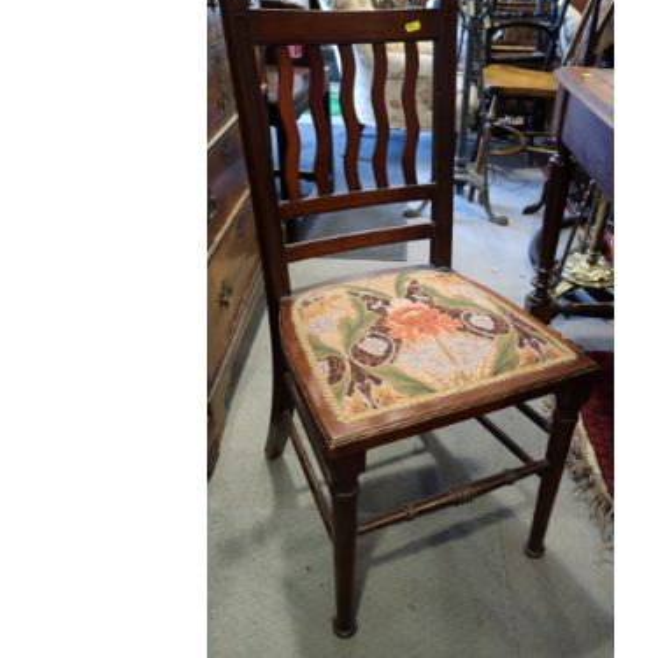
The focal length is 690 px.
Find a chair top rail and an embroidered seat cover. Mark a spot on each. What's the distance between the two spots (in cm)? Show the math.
Chair top rail: at (343, 27), depth ≈ 116.6 cm
Embroidered seat cover: at (413, 339), depth ≈ 114.4 cm
Difference in the image plane ≈ 53.9 cm
Depth difference = 116.6 - 114.4 = 2.2 cm
Distance = √(difference in the image plane² + depth difference²) = √(53.9² + 2.2²) = 53.9 cm
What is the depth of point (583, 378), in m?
1.144
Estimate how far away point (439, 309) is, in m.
1.218
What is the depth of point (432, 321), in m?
1.185
